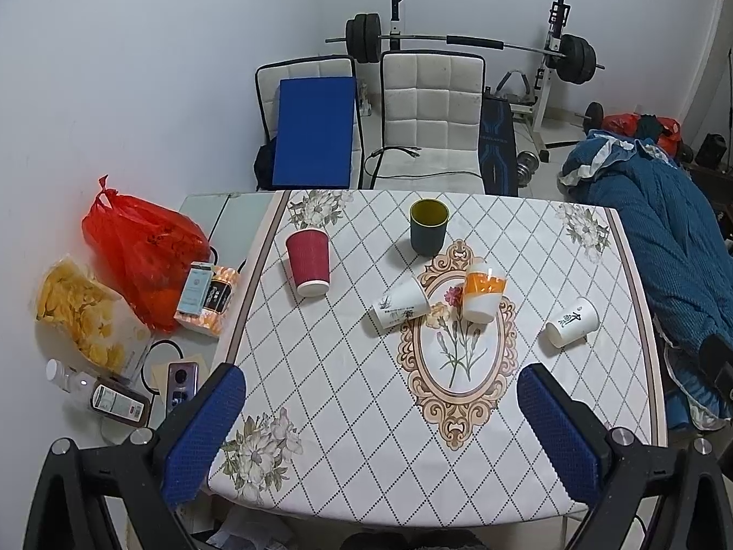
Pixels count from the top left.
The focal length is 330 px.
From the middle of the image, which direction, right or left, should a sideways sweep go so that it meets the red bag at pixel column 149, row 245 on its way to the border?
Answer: left
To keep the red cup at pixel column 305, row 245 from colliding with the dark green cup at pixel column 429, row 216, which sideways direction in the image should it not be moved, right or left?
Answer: right
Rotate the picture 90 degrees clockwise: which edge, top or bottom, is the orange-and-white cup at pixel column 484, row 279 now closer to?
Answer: bottom
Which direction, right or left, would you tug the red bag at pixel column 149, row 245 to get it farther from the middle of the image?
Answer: left
